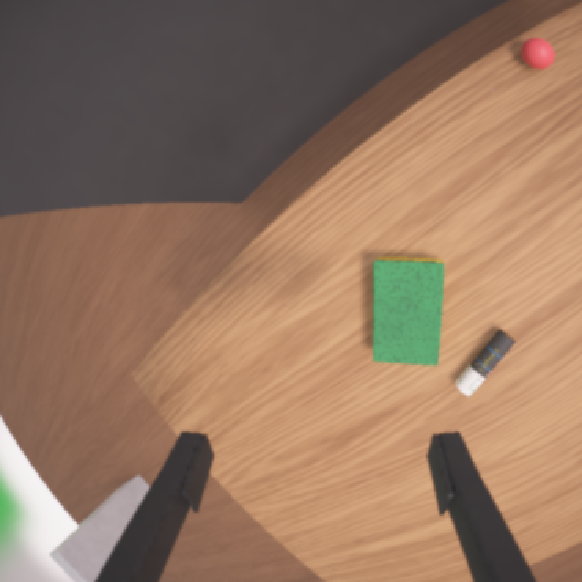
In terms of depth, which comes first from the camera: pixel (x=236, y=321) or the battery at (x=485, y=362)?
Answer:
battery at (x=485, y=362)
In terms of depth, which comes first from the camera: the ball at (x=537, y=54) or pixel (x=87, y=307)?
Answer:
ball at (x=537, y=54)
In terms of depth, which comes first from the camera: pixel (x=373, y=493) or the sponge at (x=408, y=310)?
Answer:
sponge at (x=408, y=310)
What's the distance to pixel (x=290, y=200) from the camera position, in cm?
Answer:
118.0
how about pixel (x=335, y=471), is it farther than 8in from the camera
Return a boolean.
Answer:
True
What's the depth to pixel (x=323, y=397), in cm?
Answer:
37.4
